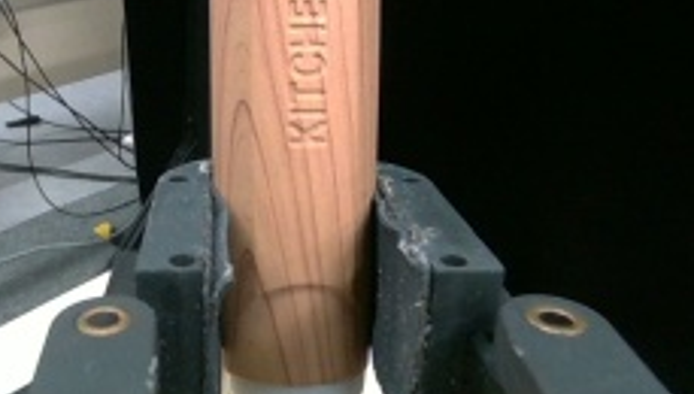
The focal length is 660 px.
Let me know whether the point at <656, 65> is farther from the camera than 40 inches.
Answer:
Nope
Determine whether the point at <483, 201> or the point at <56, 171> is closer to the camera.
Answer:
The point at <483, 201>
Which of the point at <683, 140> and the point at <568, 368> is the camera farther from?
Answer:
The point at <683, 140>
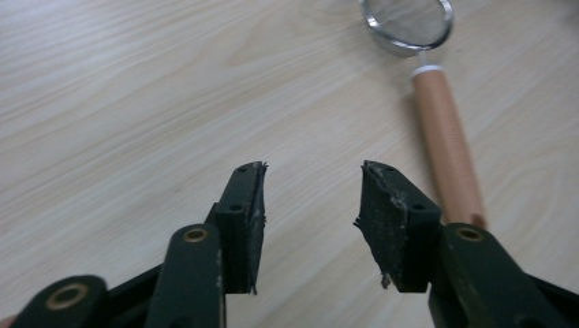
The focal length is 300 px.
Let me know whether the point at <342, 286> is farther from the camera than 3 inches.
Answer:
Yep
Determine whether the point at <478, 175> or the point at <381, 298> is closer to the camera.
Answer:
The point at <381, 298>
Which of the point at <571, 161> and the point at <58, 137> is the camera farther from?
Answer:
The point at <571, 161>
